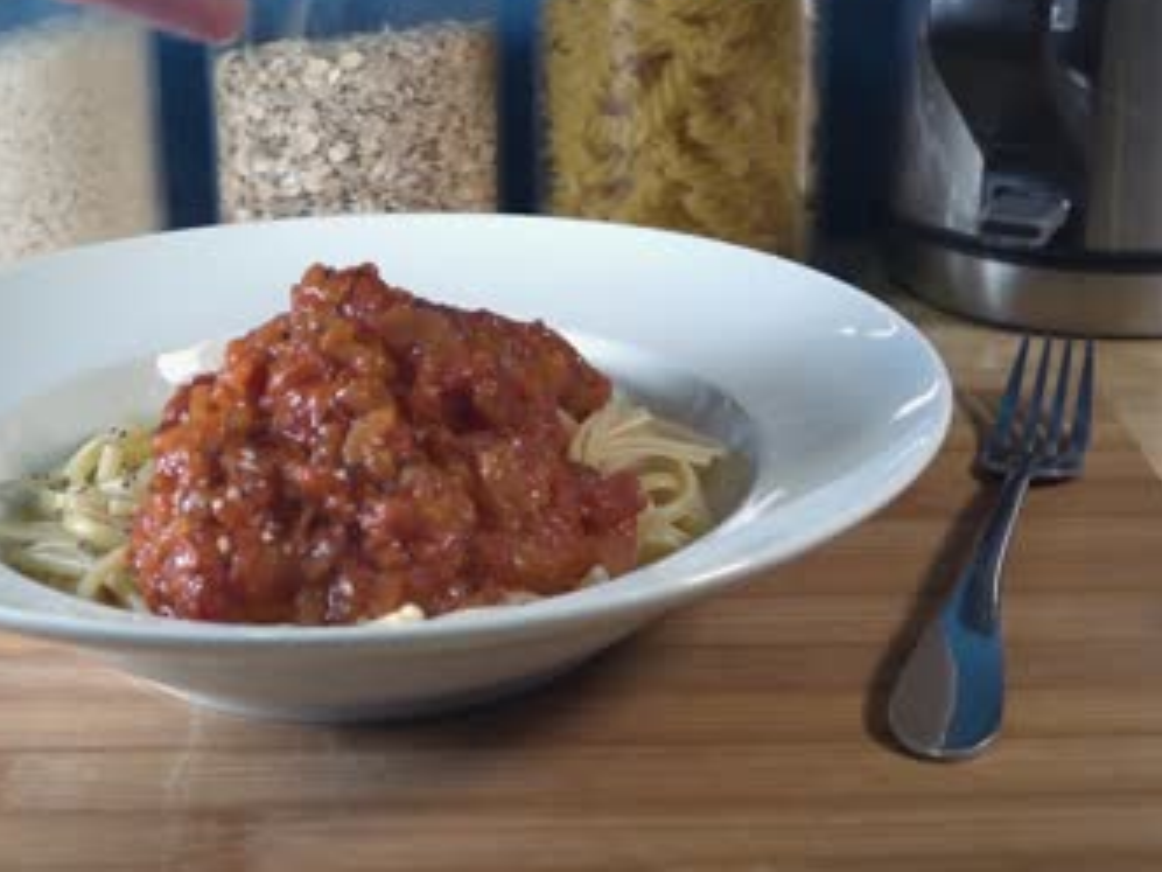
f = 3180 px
<question>Please check if the fork handle's width goes beyond 0.3 in. Yes or no?</question>
<answer>Yes.</answer>
<question>What would the red sauce on pasta at (x=376, y=467) measure tip to tip? No need to be exact.</question>
<answer>4 in.</answer>
